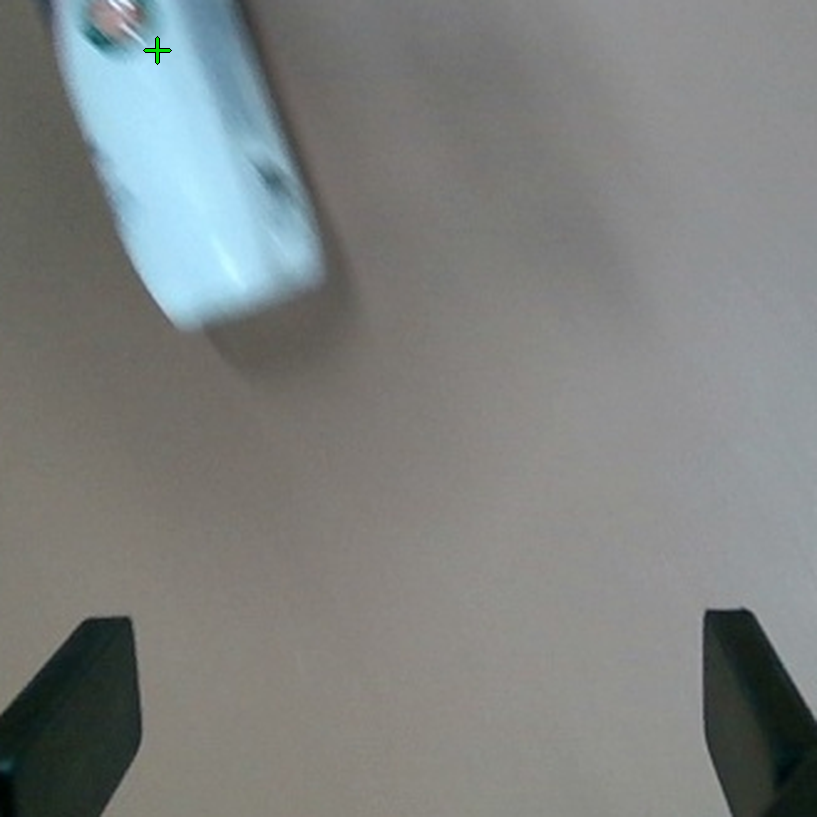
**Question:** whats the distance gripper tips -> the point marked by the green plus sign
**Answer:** 26.1 cm.

